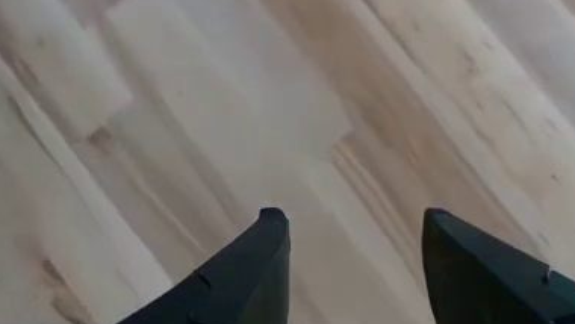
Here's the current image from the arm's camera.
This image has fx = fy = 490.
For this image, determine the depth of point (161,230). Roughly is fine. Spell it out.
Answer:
Twenty-seven centimetres
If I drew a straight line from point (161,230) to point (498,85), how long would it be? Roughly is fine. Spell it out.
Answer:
Twenty centimetres
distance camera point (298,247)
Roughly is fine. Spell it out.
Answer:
Twenty-six centimetres
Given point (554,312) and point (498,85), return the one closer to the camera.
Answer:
Point (554,312)
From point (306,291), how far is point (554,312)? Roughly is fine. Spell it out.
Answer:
Twenty-one centimetres
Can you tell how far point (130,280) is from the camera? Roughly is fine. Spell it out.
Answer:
Twenty-seven centimetres
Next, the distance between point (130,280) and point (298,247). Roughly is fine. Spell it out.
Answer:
Nine centimetres
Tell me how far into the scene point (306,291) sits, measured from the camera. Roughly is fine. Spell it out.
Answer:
Twenty-six centimetres
